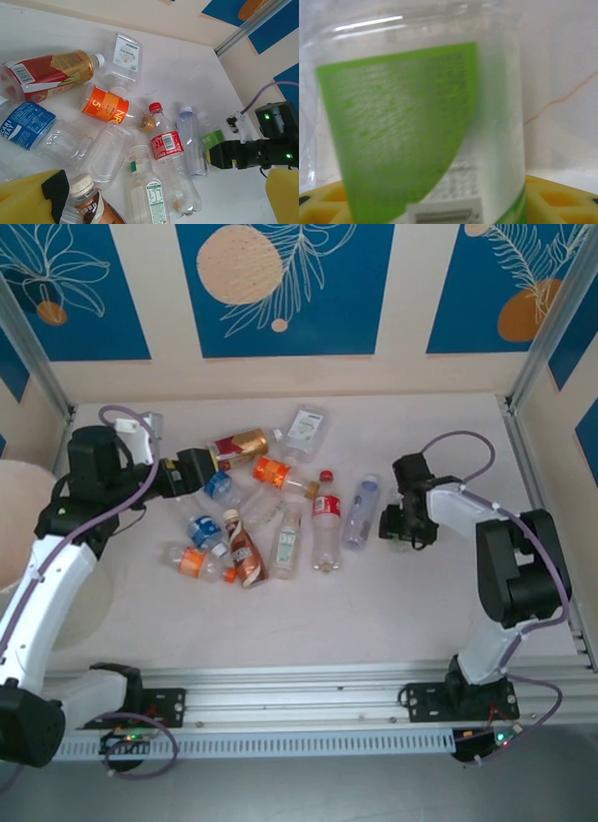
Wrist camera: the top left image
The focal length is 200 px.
What about the green-labelled bottle at (213, 140), within 82 cm of the jaw tips?
=> yes
